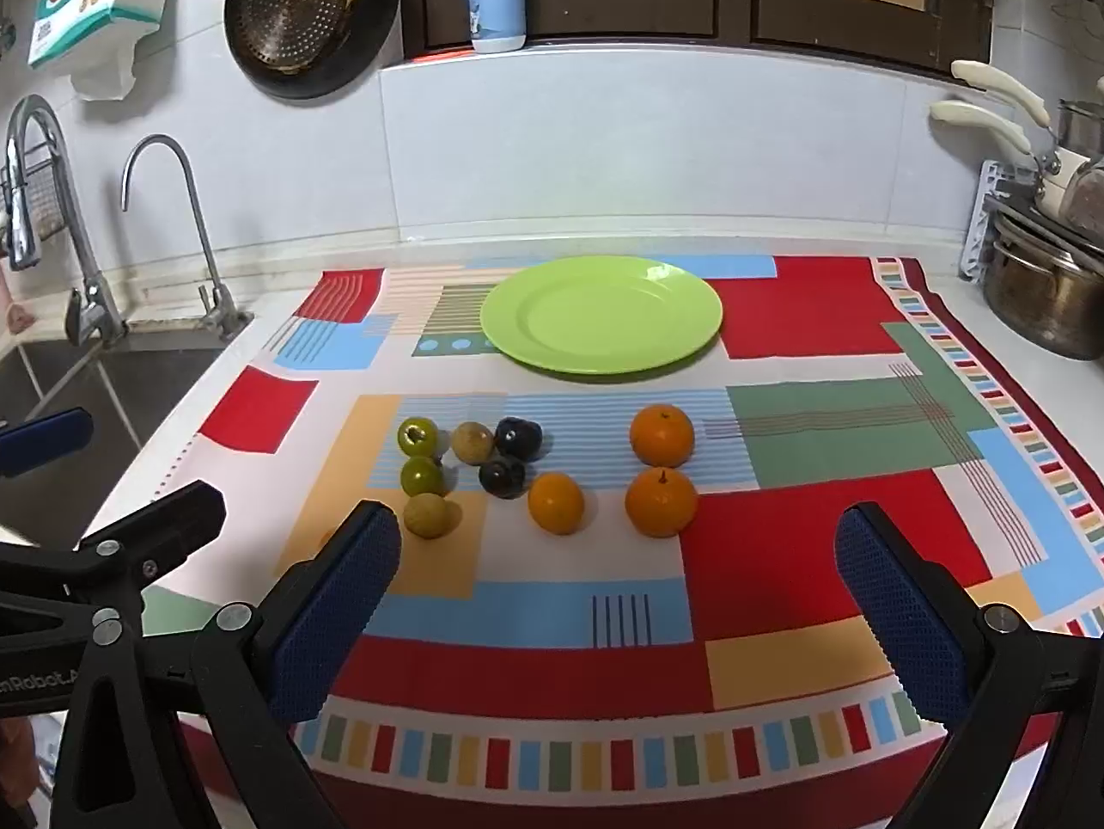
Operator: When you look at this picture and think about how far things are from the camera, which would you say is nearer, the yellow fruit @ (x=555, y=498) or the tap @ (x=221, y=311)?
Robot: The yellow fruit.
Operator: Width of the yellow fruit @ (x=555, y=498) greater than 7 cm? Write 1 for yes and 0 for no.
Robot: 0
